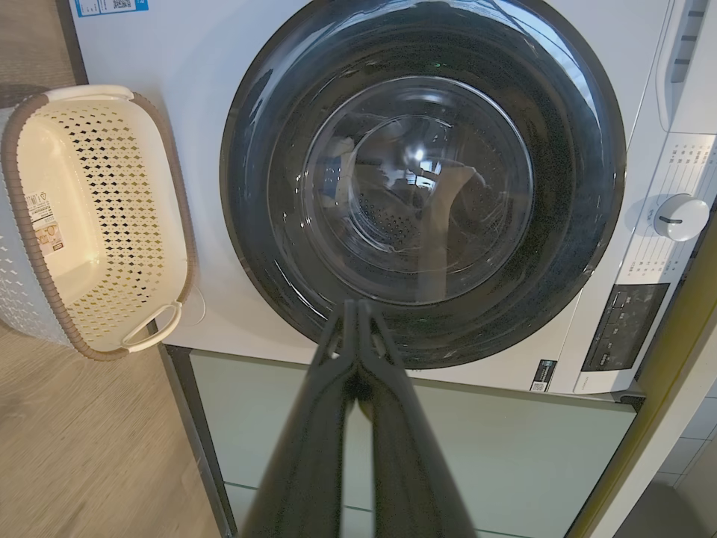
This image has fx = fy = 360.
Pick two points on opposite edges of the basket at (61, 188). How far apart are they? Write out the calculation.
Physical size: about 27.0 cm
Opposite edges: (32, 96), (115, 358)
Size in the image = sqrt((115 - 32)^2 + (358 - 96)^2) = 275 px
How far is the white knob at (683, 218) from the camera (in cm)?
41.1
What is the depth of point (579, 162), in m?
0.384
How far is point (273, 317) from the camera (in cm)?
58.3
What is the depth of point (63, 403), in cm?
50.0
